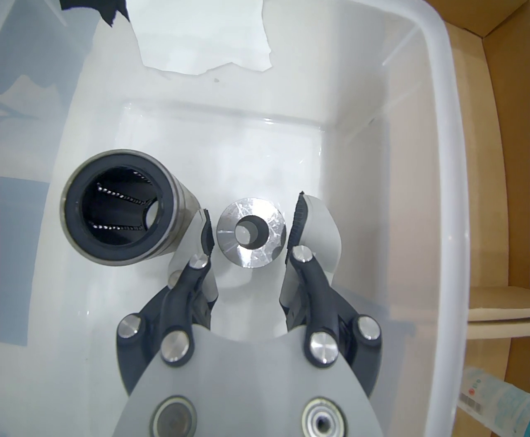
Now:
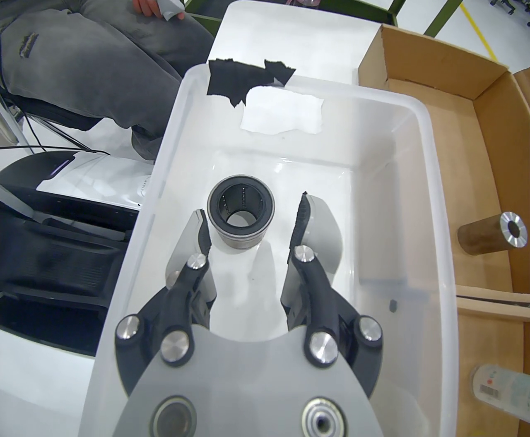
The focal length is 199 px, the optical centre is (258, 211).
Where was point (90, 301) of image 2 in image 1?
hidden
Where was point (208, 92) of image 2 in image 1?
[64, 5]
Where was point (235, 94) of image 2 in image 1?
[105, 1]
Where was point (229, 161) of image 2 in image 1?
[146, 121]
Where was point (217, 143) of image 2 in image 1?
[124, 94]
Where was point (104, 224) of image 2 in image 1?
hidden
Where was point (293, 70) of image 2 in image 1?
out of view
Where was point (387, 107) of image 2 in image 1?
[376, 16]
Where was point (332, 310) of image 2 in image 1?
on the gripper
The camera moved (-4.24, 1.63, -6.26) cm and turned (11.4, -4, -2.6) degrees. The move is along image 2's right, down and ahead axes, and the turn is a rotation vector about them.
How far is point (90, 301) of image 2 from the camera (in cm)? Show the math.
In image 1: hidden, so can't triangulate
Depth by eye ≈ 46.9 cm
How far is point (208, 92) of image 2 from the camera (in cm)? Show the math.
In image 1: (64, 5)
Lens distortion: too large to triangulate
Depth by eye ≈ 17.2 cm
